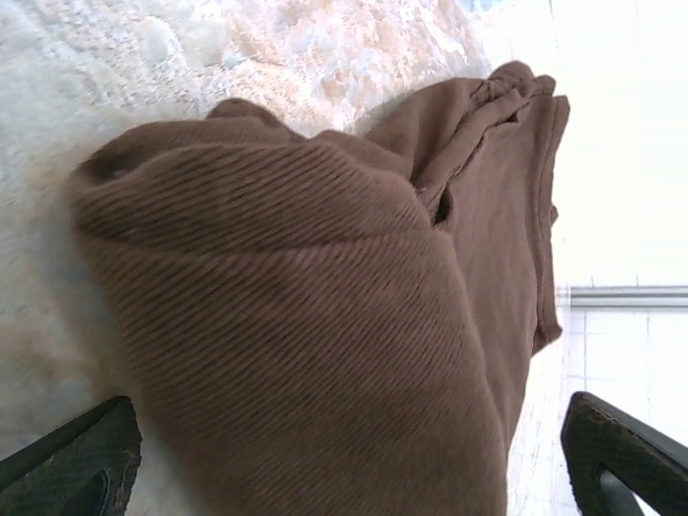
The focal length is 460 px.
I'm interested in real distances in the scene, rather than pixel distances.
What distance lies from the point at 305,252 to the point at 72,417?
57 mm

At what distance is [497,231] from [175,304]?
253 millimetres

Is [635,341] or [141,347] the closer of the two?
[141,347]

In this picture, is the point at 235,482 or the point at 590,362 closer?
the point at 235,482

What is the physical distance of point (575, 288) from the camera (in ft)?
2.846

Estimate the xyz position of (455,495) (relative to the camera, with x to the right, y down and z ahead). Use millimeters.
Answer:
(25, 52, 99)

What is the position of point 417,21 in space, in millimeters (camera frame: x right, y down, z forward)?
(41, -131, 252)

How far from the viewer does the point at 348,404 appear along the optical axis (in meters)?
0.088

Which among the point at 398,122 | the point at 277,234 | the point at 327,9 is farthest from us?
the point at 398,122

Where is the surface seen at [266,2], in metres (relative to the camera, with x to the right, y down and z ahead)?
(-0.025, -0.081, 0.144)

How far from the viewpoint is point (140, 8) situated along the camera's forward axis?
0.346 feet

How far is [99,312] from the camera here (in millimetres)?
94

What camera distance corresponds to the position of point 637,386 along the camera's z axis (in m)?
0.757

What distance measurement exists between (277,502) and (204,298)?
4.6cm

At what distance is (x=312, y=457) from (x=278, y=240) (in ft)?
0.144

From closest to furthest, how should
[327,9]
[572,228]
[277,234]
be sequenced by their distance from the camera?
[277,234], [327,9], [572,228]

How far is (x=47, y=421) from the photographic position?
84mm

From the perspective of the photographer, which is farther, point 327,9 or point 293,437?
point 327,9

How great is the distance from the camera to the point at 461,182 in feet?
0.767

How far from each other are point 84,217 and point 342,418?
2.35 inches

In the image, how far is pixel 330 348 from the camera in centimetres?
8.5

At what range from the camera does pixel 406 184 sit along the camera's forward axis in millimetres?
93
